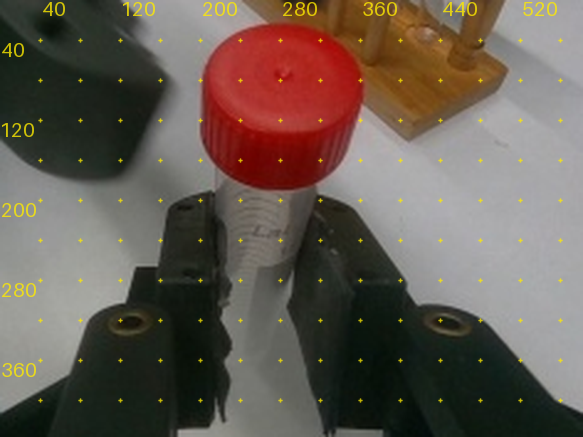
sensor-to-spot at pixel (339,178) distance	26.4 cm.
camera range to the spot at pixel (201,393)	7.9 cm.
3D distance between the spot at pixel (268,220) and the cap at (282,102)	2.1 cm.
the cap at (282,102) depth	6.0 cm.
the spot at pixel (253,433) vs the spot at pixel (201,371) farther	The spot at pixel (253,433).
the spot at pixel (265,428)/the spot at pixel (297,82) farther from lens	The spot at pixel (265,428).
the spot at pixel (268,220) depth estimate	7.6 cm.
